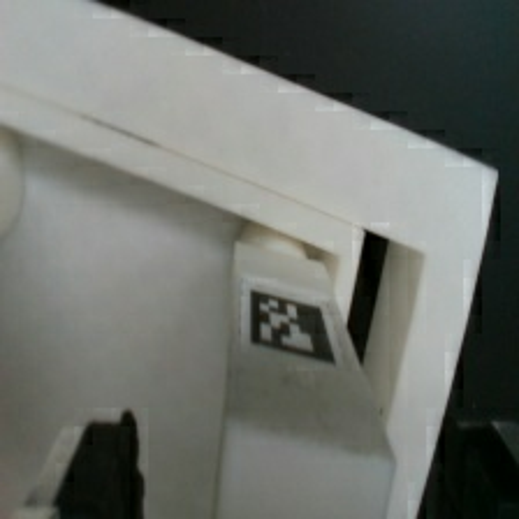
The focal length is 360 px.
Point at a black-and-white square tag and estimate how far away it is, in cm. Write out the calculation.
Position in the image: (279, 323)
Edge pixels: (250, 316), (326, 335)
Size in pixels = √((326 - 250)² + (335 - 316)²) = 78 px
Real size ≈ 2.0 cm
Distance = focal length × real size / size in pixels = 360 × 2.0 / 78 = 9.2 cm
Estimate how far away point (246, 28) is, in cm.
14.1
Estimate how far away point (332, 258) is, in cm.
12.9
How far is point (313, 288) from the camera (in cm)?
11.2
